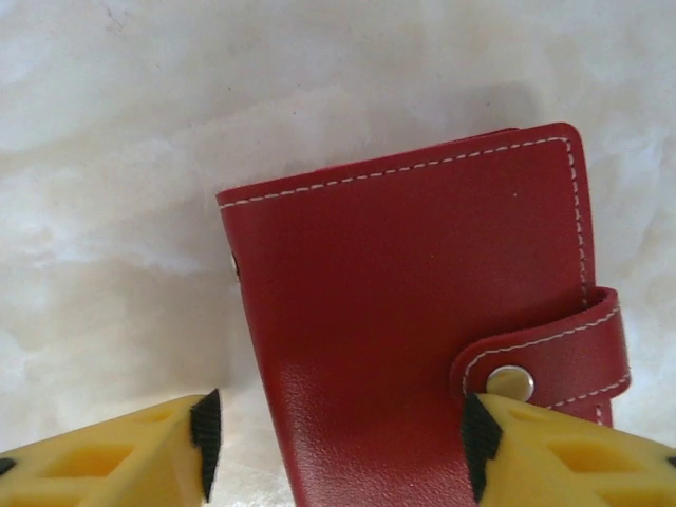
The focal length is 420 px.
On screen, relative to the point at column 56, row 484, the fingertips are higher.
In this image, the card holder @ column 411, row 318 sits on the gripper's right.
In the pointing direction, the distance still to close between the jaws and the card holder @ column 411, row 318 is 6 millimeters.
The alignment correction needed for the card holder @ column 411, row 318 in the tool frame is 15 millimeters to the right and 22 millimeters up.
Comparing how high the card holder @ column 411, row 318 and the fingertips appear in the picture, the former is higher.
